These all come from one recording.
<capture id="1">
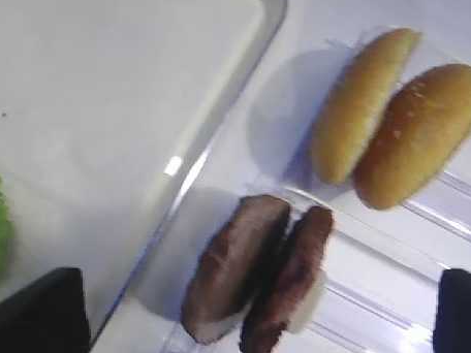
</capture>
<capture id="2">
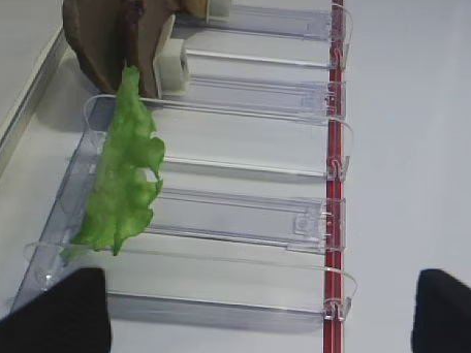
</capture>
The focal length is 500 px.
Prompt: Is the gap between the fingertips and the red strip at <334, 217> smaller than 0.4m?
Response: yes

